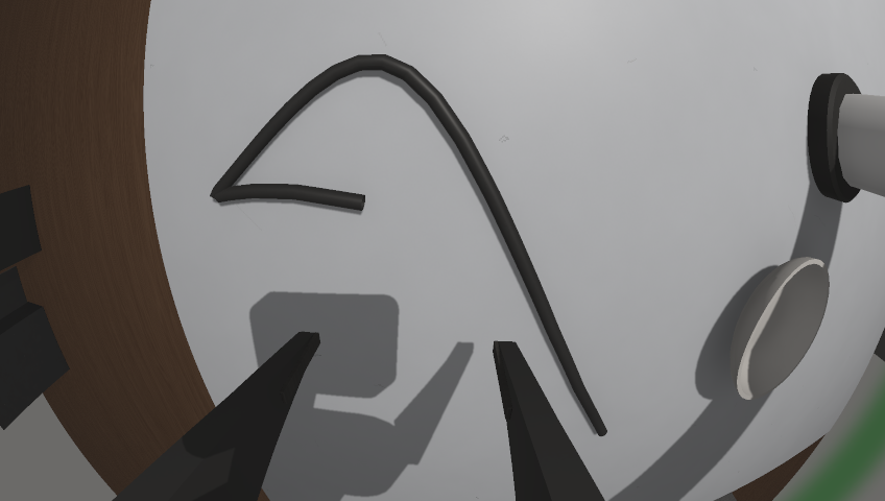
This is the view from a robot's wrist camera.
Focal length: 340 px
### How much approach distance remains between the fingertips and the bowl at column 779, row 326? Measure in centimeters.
That'd be 2.9 cm.

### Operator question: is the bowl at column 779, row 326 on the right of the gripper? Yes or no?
yes

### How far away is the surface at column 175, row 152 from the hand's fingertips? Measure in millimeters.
The gap is 145 mm.

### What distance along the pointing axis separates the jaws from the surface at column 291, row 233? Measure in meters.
Roughly 0.034 m.

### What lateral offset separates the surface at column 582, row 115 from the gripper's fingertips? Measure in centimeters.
7.1 cm right or so.

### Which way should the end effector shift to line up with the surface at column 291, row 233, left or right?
I'm going with left.

